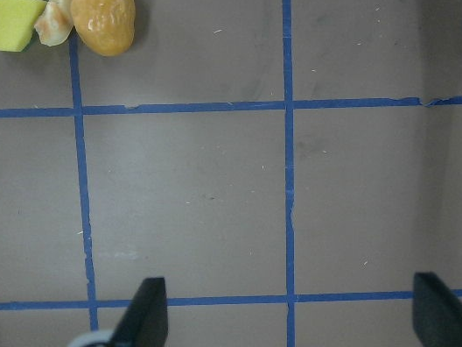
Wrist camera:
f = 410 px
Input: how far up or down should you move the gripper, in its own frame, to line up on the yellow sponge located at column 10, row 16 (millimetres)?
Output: 158 up
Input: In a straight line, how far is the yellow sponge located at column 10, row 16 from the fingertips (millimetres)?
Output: 425
